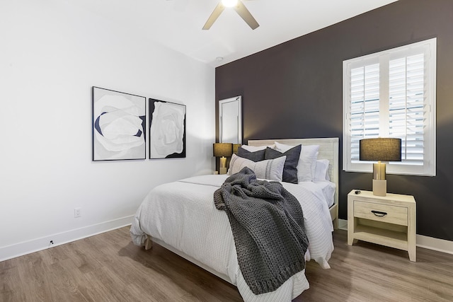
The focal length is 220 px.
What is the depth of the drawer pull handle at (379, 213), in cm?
227.8
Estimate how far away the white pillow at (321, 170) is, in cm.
285.5
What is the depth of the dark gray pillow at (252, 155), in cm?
299.8
